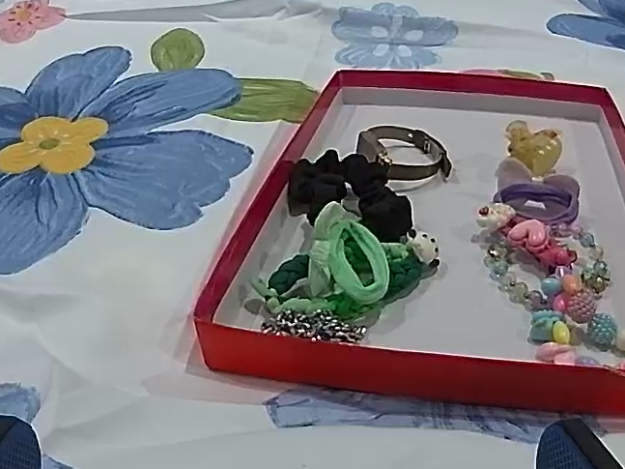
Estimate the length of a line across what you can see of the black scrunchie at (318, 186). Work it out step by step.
Actual span ~ 3.4 cm
Opposite edges: (287, 197), (344, 179)
Span in pixels = sqrt((344 - 287)**2 + (197 - 179)**2) = 60 px
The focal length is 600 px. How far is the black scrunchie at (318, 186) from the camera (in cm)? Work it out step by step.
Depth = focal length * actual span / span in pixels = 600 * 3.4 / 60 = 34.0 cm
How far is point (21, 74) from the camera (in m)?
0.47
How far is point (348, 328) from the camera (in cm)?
25.3
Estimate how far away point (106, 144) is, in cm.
38.9
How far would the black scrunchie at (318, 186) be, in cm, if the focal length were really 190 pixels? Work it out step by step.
Depth = focal length * actual span / span in pixels = 190 * 3.4 / 60 = 10.8 cm
